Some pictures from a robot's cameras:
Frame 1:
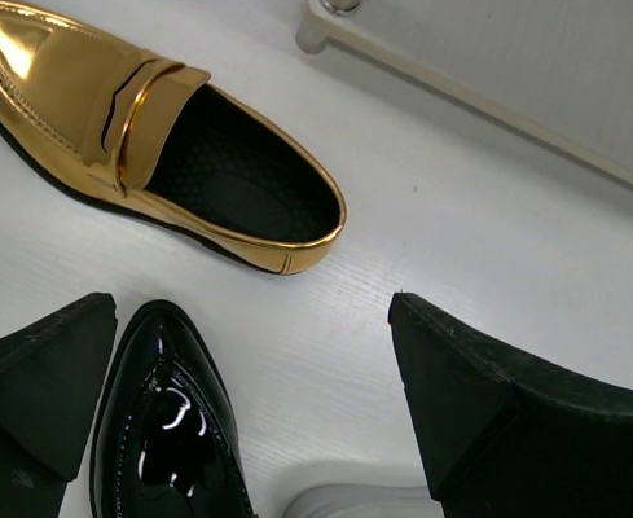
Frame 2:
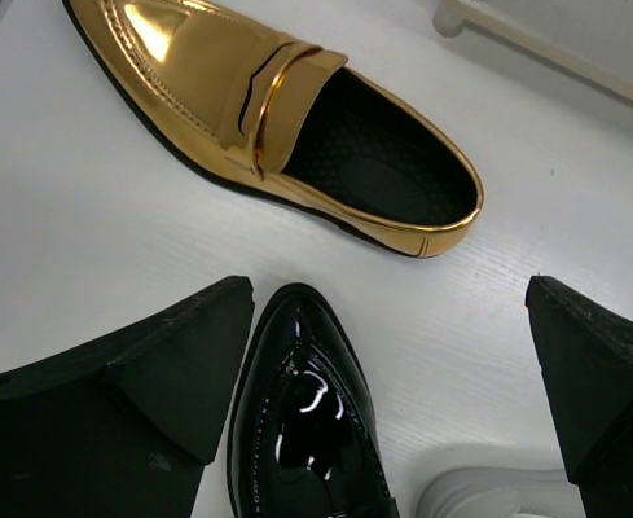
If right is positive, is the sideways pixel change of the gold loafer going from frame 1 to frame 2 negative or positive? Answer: Positive
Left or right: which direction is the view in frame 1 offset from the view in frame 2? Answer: Right
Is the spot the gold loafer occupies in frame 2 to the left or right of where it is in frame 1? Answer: Right
